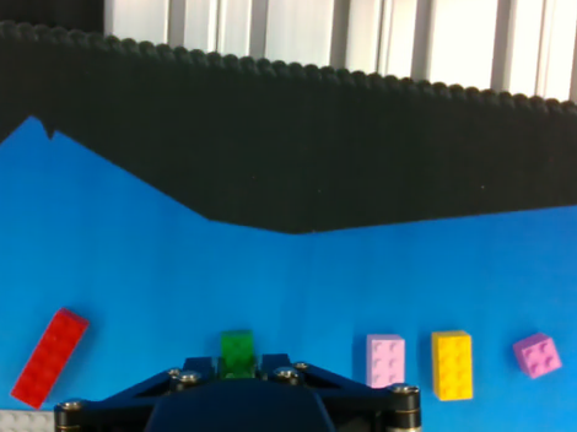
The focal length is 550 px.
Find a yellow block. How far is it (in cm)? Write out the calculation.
Position in the image: (452, 344)
Edge pixels: (451, 331), (454, 398)
Span in pixels = sqrt((454 - 451)^2 + (398 - 331)^2) = 67 px
Actual span: about 3.4 cm
Depth = focal length * actual span / span in pixels = 550 * 3.4 / 67 = 27.9 cm
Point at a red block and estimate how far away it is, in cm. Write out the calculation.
Position in the image: (68, 327)
Edge pixels: (24, 401), (74, 314)
Span in pixels = sqrt((74 - 24)^2 + (401 - 314)^2) = 100 px
Actual span: about 4.9 cm
Depth = focal length * actual span / span in pixels = 550 * 4.9 / 100 = 26.9 cm
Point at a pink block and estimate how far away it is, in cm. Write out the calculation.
Position in the image: (383, 345)
Edge pixels: (367, 362), (404, 362)
Span in pixels = 404 - 367 = 37 px
Actual span: about 1.8 cm
Depth = focal length * actual span / span in pixels = 550 * 1.8 / 37 = 26.8 cm
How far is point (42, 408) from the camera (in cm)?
28.2
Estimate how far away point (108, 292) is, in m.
0.277
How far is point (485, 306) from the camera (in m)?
0.282
